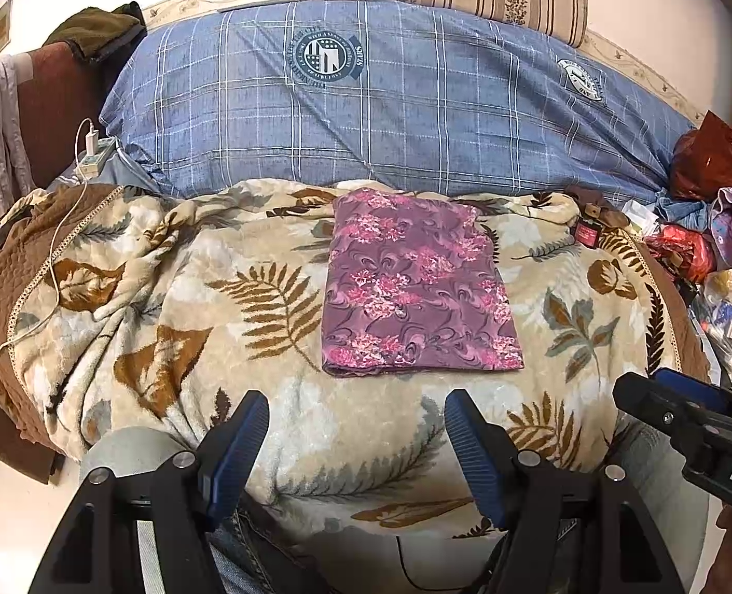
- How far apart, point to point, are point (305,356) and point (609,305) in centimetres?
- 44.7 centimeters or so.
- Can you measure point (108,252) to point (344,49) in centimetres?
- Estimated: 54.8 centimeters.
- Can you tell me whether point (419,208) or point (305,356) is closer to the camera?
- Point (305,356), it seems.
- Which one is deeper in the image, point (290,450) or point (344,49)?
- The farther one is point (344,49).
